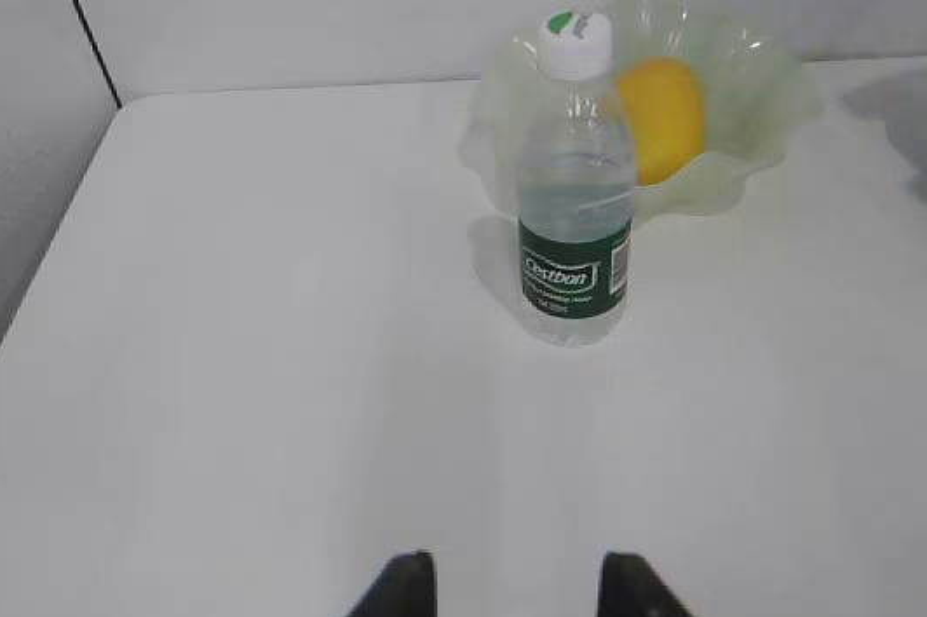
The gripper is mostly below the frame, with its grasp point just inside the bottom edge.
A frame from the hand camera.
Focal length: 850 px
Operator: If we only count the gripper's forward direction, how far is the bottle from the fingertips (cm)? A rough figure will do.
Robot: 30 cm.
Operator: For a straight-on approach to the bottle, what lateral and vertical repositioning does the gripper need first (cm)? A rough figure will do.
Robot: Right: 3 cm and up: 3 cm.
